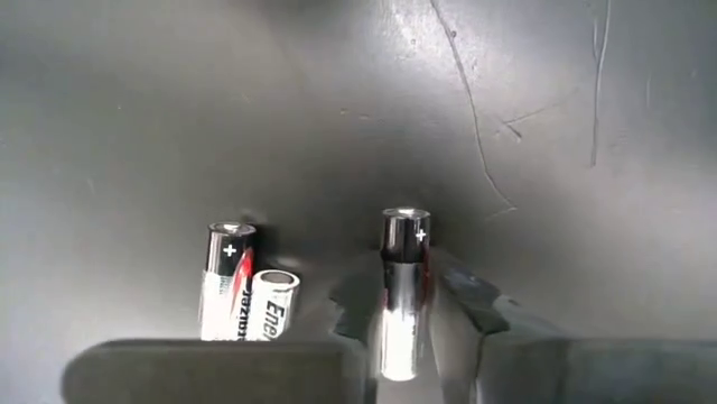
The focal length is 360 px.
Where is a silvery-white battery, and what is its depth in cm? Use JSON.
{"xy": [275, 284], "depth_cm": 10.2}
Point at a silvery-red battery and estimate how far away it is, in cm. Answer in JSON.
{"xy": [225, 303], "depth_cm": 10.3}
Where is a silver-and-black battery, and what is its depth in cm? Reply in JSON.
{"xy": [407, 220], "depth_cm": 9.6}
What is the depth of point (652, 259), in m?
0.099
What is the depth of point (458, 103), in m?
0.096
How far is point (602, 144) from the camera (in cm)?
9.5
